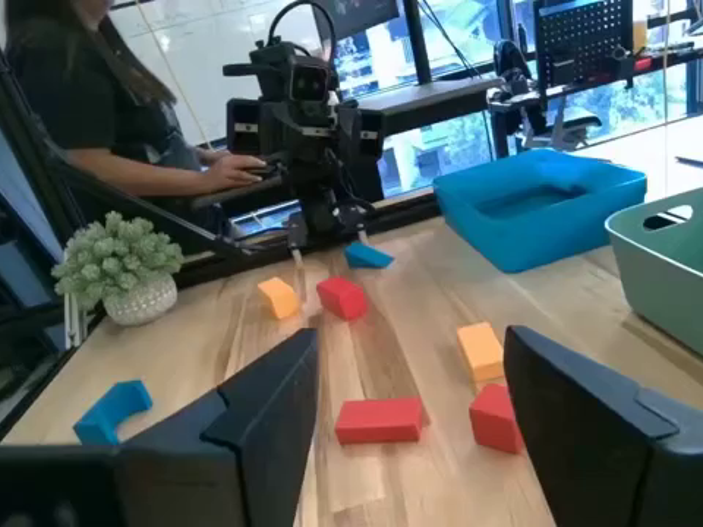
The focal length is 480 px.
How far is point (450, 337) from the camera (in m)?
0.44
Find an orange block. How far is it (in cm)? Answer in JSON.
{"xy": [277, 290], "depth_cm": 56.5}
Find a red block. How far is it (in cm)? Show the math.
Pixel: (495, 426)
Edges: (483, 388), (502, 449)
Apparent size = √((502 − 483)² + (449 − 388)²) = 64 px
Actual size ≈ 4.0 cm
Depth = focal length × actual size / apparent size = 480 × 4.0 / 64 = 30.0 cm
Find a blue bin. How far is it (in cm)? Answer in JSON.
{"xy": [501, 198], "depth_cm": 74.5}
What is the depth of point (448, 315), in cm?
48.0
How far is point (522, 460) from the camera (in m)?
0.30
